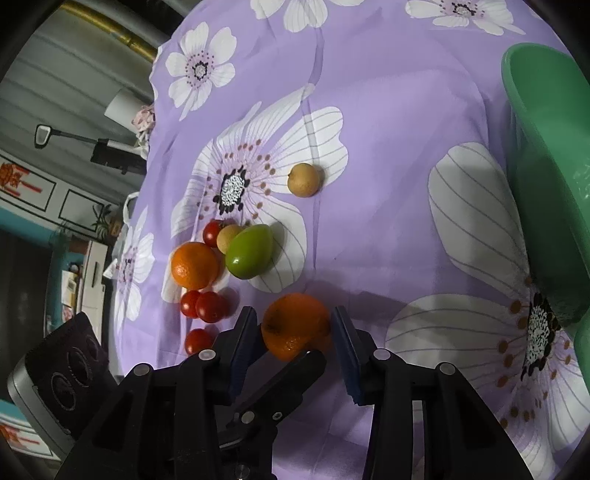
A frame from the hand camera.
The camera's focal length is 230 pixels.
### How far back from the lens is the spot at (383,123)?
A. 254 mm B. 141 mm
B. 141 mm

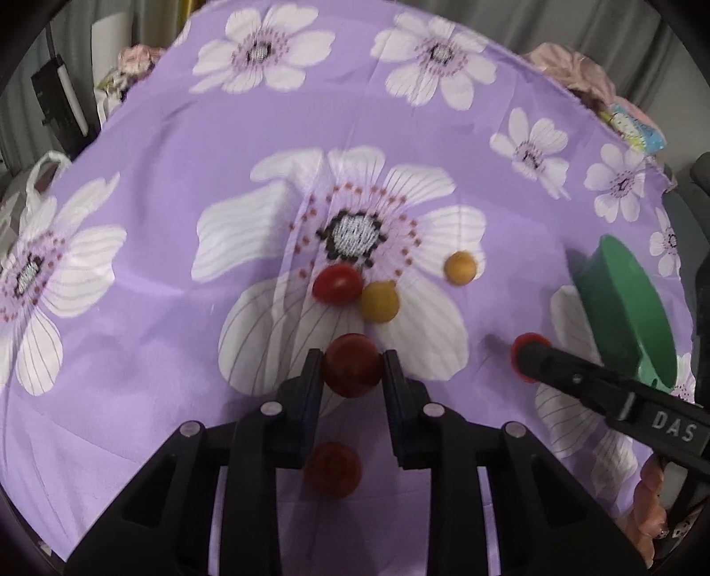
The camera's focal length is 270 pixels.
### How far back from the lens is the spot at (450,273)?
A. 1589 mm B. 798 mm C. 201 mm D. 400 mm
C. 201 mm

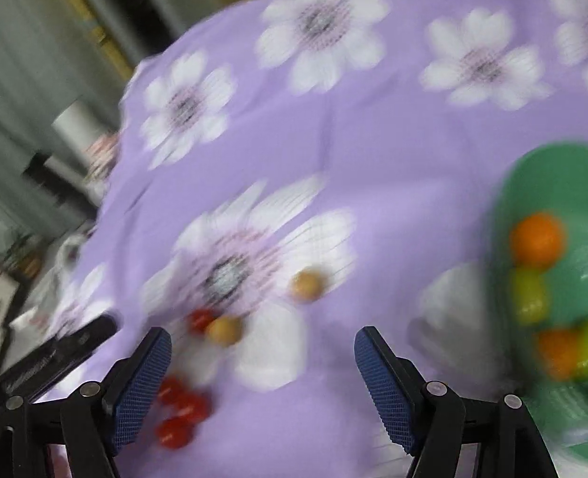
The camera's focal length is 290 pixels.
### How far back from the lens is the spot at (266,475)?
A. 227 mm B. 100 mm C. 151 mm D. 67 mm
C. 151 mm

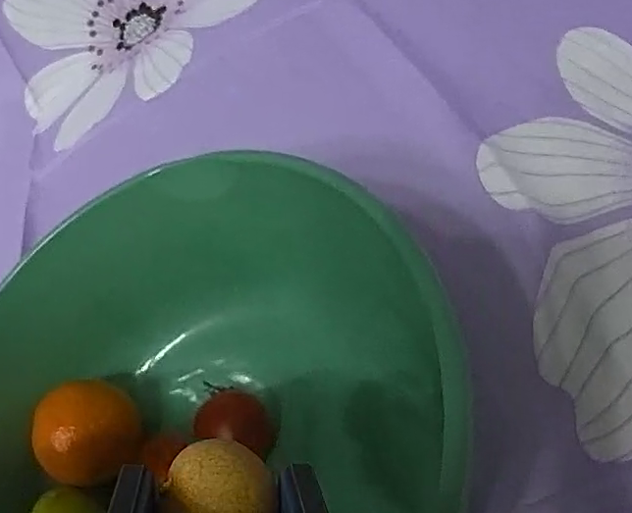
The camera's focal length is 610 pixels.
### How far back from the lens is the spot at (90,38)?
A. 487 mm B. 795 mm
A. 487 mm

